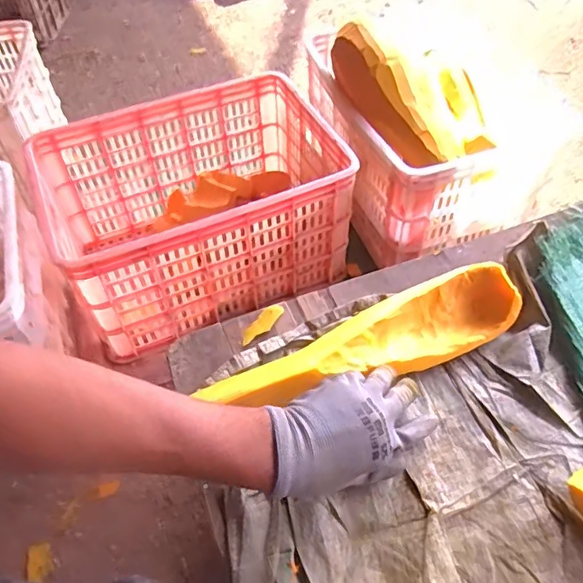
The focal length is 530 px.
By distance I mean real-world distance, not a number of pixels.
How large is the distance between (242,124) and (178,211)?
22.5 cm

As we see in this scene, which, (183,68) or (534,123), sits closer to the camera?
(534,123)

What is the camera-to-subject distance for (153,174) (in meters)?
1.088

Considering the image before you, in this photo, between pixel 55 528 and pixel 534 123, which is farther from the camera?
pixel 534 123

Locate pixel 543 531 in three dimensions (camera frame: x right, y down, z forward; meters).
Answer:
(0.210, 0.200, 0.445)

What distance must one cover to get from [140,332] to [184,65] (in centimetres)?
101.8

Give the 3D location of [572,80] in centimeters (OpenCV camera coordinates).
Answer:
(80.7, -60.6, 153.2)

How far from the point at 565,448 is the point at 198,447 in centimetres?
33.7

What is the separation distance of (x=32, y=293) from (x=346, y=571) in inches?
24.74

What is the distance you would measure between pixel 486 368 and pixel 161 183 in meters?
0.794

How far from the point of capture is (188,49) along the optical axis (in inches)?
64.18

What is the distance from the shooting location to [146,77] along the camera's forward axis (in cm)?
160.0

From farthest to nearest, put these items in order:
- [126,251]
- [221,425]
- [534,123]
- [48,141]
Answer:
[534,123] > [48,141] > [126,251] > [221,425]

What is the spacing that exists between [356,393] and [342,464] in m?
0.058

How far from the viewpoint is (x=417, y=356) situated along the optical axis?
533 millimetres

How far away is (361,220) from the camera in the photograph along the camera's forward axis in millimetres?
1164

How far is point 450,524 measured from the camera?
1.475 feet

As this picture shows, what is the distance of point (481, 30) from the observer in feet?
5.744

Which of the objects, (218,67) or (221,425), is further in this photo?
(218,67)

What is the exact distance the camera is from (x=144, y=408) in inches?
14.33

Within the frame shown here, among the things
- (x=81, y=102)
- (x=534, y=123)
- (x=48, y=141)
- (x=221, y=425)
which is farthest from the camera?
(x=81, y=102)

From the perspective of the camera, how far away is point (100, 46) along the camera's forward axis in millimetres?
1684

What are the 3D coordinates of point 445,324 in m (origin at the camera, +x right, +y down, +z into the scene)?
(0.164, 0.035, 0.567)
